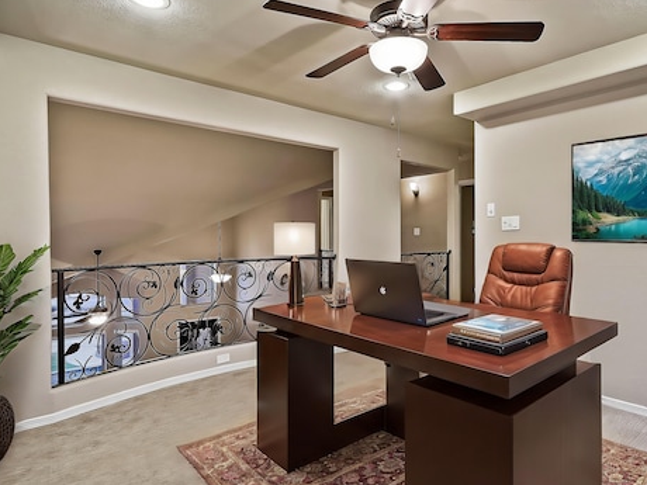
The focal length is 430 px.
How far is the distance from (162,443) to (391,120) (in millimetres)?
3476

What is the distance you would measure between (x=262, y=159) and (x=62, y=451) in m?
3.55

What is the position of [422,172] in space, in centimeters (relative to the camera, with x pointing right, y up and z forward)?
(159, 112, 666)

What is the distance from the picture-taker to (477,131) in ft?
12.1

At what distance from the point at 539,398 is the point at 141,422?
2491 mm

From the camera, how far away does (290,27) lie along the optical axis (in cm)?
246

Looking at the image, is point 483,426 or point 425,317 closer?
point 483,426

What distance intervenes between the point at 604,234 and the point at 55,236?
536 centimetres

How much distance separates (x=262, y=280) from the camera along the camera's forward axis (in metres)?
6.97

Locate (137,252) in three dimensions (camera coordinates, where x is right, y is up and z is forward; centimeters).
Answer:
(-257, -13, 620)

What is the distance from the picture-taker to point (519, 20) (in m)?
2.27

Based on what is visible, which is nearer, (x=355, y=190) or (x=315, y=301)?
(x=315, y=301)

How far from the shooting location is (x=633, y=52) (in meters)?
2.43

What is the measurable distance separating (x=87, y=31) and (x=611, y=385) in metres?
4.08

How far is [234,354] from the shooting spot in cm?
396

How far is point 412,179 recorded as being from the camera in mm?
6951

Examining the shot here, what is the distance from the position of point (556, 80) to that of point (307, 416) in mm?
2697

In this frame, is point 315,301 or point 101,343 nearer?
point 315,301

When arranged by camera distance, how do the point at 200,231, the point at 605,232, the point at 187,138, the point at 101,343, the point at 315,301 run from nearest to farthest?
1. the point at 315,301
2. the point at 605,232
3. the point at 187,138
4. the point at 101,343
5. the point at 200,231

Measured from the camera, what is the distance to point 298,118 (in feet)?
13.2

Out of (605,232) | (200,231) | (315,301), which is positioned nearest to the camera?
(315,301)

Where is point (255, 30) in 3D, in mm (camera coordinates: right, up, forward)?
(-395, 1254, 2523)

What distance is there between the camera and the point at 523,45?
2.58m
